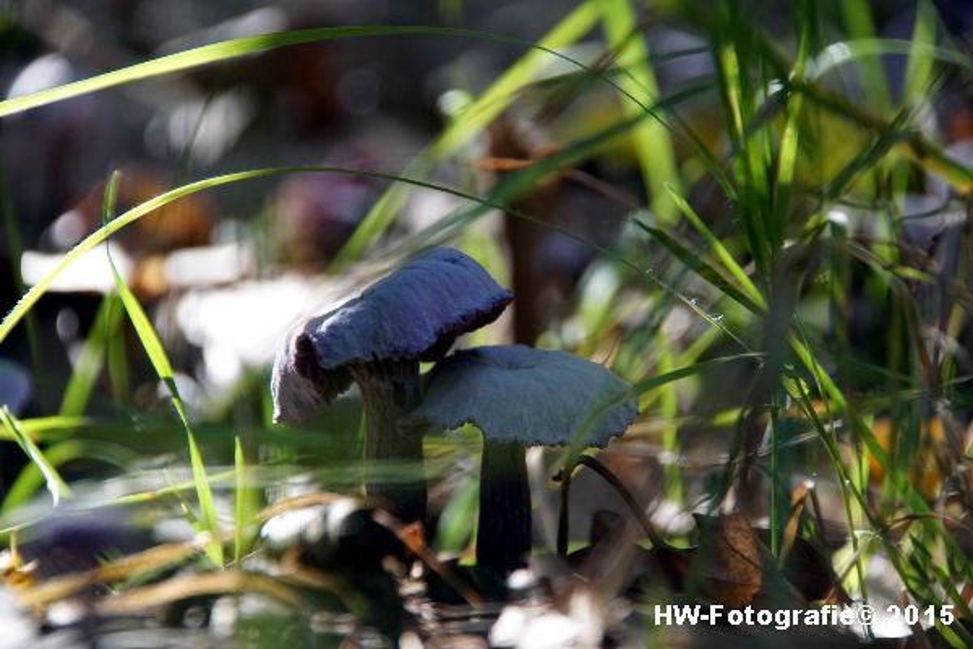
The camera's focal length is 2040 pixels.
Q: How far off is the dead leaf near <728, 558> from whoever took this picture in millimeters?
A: Approx. 367 mm
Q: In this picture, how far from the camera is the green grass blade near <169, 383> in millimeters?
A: Approx. 388 mm
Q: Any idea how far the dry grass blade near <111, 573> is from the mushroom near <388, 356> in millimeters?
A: Approx. 63 mm
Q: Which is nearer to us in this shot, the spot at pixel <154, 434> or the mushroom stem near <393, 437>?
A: The mushroom stem near <393, 437>
